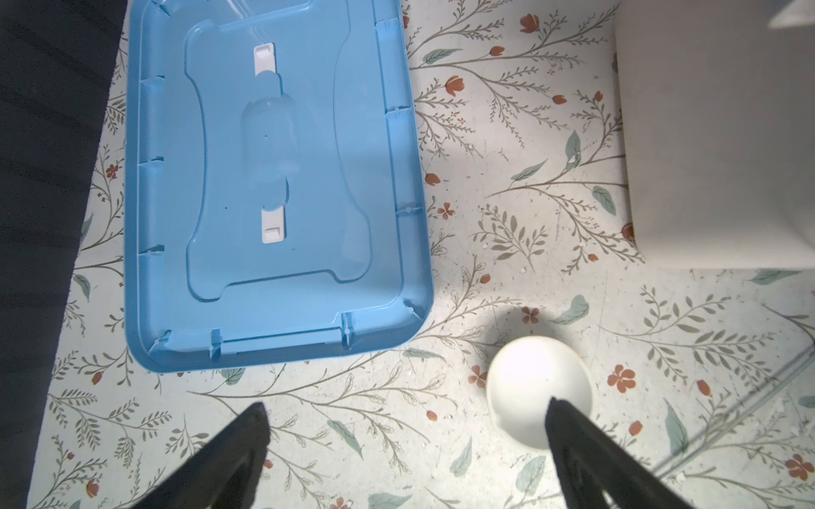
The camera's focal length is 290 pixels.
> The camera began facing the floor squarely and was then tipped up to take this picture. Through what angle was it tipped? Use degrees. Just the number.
11
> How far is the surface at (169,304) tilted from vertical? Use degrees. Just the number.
89
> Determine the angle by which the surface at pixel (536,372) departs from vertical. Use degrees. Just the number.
85
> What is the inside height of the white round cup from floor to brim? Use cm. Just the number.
1.6
